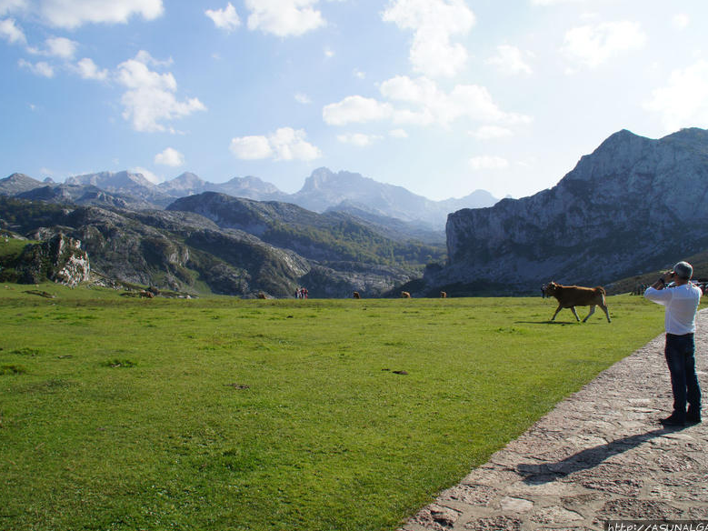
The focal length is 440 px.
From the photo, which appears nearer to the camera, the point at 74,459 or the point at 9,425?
the point at 74,459

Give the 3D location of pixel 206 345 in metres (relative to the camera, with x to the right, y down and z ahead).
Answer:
(-6.41, 3.50, 19.67)

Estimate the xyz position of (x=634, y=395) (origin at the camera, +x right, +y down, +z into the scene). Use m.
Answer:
(7.62, 3.52, 11.63)

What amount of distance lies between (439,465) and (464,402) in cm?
365

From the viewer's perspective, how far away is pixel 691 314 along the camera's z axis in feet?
31.8

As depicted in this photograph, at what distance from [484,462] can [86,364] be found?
13.7 meters

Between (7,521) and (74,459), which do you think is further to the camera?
(74,459)

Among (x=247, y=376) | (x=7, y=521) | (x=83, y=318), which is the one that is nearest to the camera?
(x=7, y=521)

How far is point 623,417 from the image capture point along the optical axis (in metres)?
9.96

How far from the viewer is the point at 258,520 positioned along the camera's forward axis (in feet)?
19.9

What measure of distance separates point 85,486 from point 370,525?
4.47 metres

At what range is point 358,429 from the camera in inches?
361

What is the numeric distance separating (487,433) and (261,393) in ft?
19.6

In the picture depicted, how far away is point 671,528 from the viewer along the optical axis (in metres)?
5.52

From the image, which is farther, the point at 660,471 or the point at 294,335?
the point at 294,335

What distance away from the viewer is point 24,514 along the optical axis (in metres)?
6.30

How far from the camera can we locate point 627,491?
6.53m

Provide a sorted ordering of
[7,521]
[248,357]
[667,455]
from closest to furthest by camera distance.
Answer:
[7,521]
[667,455]
[248,357]

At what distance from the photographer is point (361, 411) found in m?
10.3

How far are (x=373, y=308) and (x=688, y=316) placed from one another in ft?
117

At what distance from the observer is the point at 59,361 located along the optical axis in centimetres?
1593

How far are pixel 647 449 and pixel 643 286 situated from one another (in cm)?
8314

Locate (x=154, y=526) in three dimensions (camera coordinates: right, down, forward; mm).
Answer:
(-2635, 3463, 5990)
